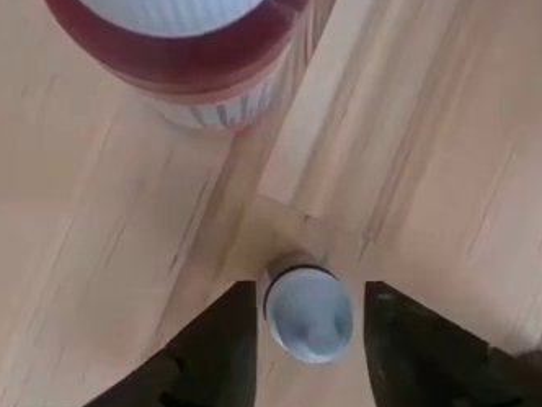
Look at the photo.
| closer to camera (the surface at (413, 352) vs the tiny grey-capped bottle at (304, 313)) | The surface at (413, 352) |
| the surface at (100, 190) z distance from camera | 0.13 m |
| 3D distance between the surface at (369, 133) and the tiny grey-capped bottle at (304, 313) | 0.06 m |
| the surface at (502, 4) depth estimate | 0.14 m |
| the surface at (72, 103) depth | 0.13 m |
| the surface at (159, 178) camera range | 0.14 m |
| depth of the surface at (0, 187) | 0.13 m |
